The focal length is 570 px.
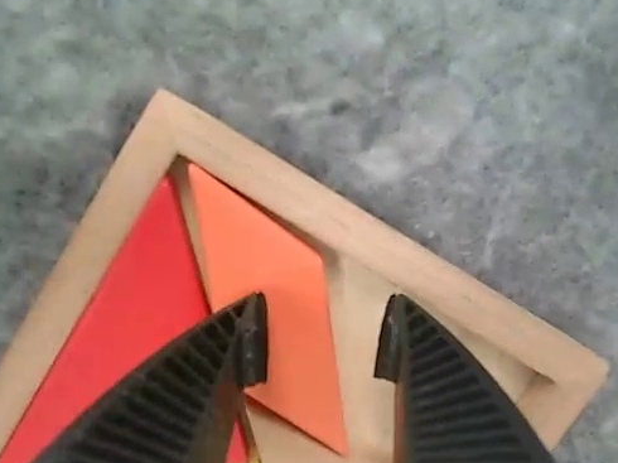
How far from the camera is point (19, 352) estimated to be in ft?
0.426

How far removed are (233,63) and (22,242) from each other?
63mm

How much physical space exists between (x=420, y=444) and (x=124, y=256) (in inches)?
2.95

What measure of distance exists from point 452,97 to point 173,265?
0.075 meters

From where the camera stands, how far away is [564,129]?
0.137 metres

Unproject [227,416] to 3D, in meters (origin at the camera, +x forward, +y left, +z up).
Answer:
(0.106, 0.015, -0.034)

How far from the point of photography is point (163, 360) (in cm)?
10.2

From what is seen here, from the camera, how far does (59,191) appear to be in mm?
129

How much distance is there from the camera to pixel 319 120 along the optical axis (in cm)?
13.1

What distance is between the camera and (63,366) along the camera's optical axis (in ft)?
0.428

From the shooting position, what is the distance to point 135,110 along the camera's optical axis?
0.127m

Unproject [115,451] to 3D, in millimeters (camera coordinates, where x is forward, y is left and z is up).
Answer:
(83, 28, -32)

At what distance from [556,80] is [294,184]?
0.067m

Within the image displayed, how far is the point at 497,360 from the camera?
144mm

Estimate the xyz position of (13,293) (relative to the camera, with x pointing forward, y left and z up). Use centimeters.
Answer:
(13.2, 6.8, -1.4)

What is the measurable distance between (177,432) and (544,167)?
0.103 m

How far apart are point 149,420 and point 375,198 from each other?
0.237ft

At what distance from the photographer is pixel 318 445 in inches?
5.65
